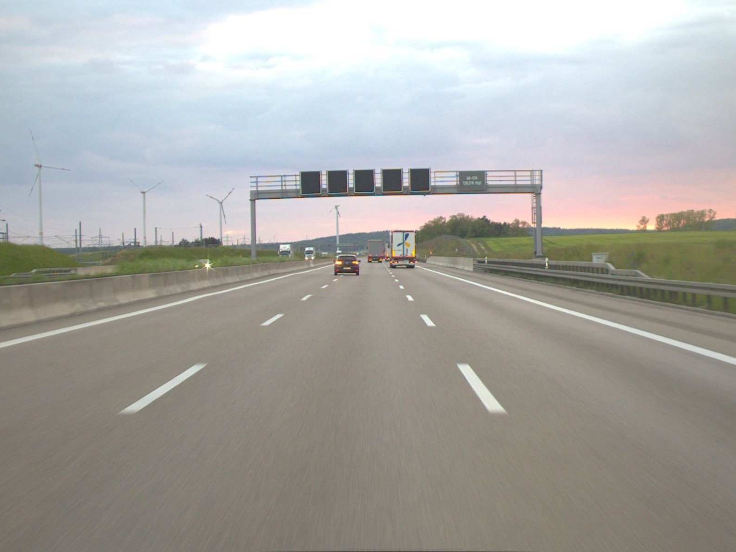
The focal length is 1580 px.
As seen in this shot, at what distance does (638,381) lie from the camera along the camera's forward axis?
1862 centimetres

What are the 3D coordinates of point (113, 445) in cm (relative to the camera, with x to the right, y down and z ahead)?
(-197, 131, 1226)

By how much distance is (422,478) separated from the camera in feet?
34.7

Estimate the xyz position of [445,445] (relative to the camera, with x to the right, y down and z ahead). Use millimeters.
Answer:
(602, 1322, 12325)

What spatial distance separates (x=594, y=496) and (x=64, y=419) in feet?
19.2

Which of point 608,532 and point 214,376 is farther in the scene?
point 214,376

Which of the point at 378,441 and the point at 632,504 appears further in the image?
the point at 378,441

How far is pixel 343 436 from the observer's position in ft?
42.6

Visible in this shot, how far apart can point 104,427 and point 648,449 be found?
15.1ft

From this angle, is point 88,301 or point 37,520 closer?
point 37,520

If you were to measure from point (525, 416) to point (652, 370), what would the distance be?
619cm

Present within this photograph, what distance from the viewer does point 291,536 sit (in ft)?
27.6

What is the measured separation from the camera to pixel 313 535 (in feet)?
27.7

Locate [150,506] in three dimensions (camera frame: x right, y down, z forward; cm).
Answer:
(-130, 137, 942)

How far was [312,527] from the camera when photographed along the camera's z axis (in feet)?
28.6

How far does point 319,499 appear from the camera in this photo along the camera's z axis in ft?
31.9

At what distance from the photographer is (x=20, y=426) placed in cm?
1348

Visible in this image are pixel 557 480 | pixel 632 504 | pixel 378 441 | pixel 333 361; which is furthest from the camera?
pixel 333 361

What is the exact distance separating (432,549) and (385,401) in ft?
26.3

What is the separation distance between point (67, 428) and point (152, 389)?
3863 millimetres

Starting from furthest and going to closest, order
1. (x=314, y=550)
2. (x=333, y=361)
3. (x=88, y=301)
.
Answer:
(x=88, y=301) > (x=333, y=361) > (x=314, y=550)

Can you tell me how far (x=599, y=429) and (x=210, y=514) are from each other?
5.33 metres

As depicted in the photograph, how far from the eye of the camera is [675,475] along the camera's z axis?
10.8m
